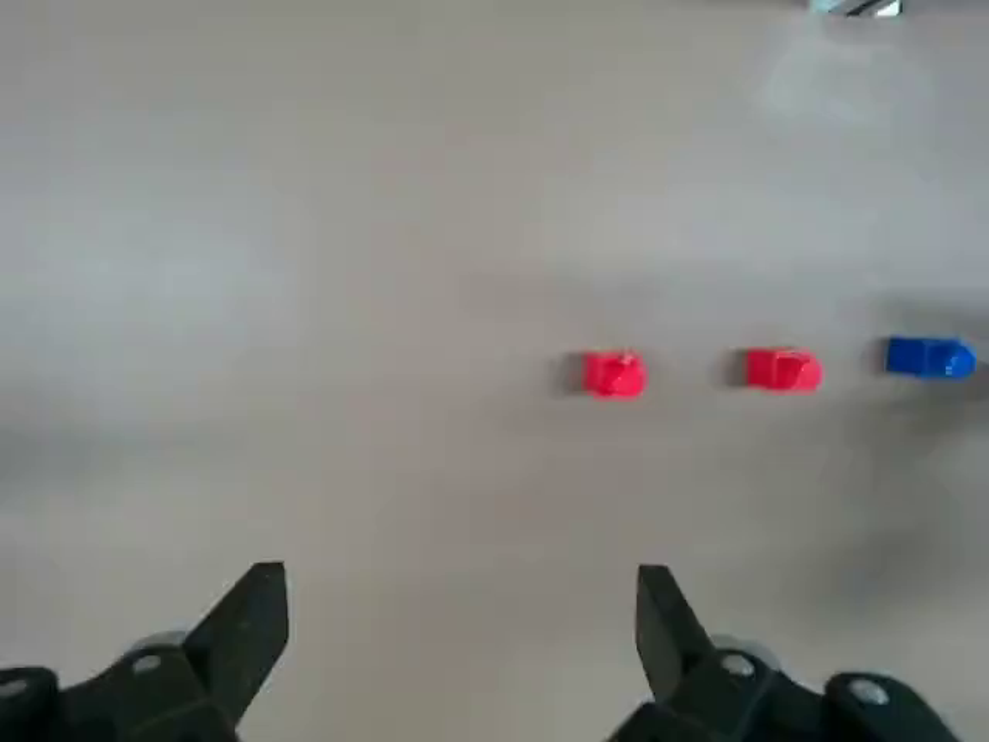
What is the maximum extent of the red block @ (778, 370)? Don't use digits. Six centimetres.
